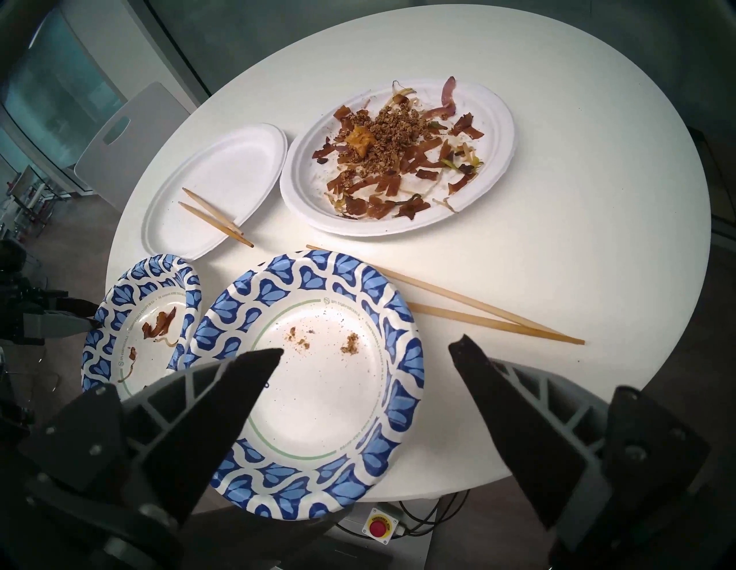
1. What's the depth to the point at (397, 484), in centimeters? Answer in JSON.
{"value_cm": 16.6}
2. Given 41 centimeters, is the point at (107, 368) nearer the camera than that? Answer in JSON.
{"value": true}
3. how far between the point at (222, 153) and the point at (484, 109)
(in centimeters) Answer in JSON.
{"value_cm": 38.3}
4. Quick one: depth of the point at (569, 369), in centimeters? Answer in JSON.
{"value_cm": 16.7}
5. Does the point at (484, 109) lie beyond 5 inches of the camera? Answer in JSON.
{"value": true}
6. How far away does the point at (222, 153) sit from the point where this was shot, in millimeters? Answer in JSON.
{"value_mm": 422}
